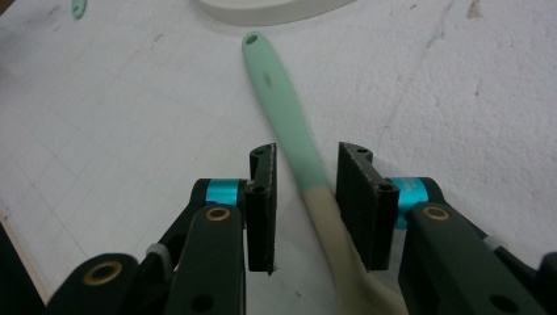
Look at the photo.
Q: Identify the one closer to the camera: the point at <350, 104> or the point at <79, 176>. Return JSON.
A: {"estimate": "point at <350, 104>"}
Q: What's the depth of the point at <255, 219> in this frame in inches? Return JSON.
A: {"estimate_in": 2.8}
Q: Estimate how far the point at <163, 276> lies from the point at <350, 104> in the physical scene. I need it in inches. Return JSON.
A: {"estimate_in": 3.8}
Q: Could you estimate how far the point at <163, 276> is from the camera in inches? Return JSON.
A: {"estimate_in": 2.5}
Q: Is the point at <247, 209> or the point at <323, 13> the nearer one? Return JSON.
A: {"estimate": "point at <247, 209>"}
